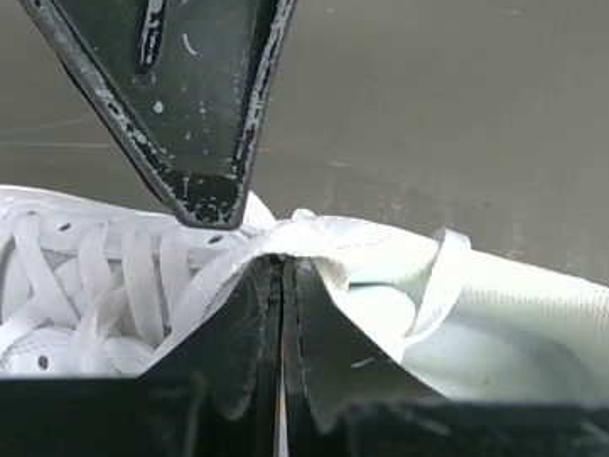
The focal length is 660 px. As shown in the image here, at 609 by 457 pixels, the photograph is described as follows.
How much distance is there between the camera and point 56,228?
7.60 inches

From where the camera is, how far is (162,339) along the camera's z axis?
0.573 ft

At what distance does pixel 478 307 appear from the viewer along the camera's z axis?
198 mm

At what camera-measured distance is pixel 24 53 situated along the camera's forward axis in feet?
0.95

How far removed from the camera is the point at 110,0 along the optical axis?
10.8cm

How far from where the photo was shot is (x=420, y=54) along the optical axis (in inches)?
12.07

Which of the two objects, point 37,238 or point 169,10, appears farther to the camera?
point 37,238

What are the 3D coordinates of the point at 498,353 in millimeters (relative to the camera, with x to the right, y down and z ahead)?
(68, 43, 237)

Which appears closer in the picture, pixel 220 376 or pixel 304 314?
pixel 220 376

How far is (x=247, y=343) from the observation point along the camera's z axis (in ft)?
0.31

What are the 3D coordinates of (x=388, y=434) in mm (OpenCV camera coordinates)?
(4, 10, 33)

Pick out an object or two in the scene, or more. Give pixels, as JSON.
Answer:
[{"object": "lace", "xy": [211, 287]}]

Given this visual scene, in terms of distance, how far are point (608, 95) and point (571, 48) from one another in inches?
1.13

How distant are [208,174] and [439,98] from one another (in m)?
0.20

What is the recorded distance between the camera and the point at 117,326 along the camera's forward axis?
0.17 meters

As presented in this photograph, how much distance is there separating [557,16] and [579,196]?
0.09 meters
